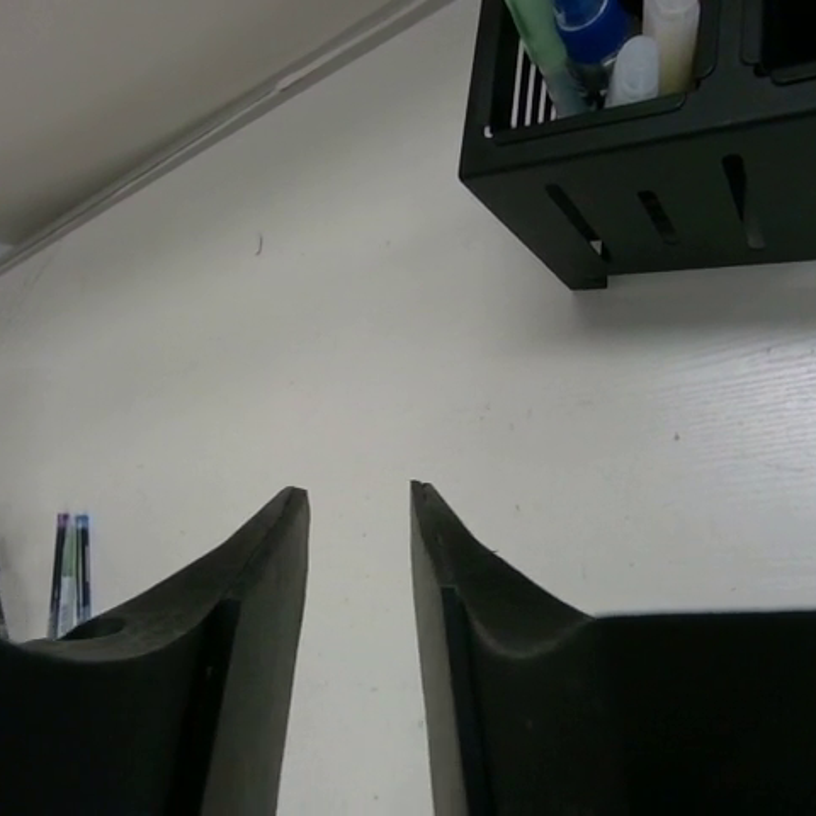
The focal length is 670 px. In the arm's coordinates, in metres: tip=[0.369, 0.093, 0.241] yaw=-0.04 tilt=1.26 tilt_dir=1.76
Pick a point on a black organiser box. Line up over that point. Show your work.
Black organiser box: at (789, 157)
Where the gripper would land: (638, 567)
Gap right in the picture ≈ 0.093 m
Gap up in the picture ≈ 0.115 m
Picture right, in the arm's axes = (cos(yaw), sin(yaw)) = (cos(-0.04), sin(-0.04)) = (0.999, -0.040)
Picture up, in the arm's axes = (-sin(yaw), cos(yaw)) = (0.040, 0.999)
Move = gap right × picture right + gap up × picture up = 0.093 × (0.999, -0.040) + 0.115 × (0.040, 0.999) = (0.098, 0.111) m
Goal = tip + move = (0.369, 0.093) + (0.098, 0.111) = (0.467, 0.204) m
Distance to move = √(0.098² + 0.111²) = 0.148 m
Lined up already (within 0.02 m)? 0.148 ≥ 0.02, so no
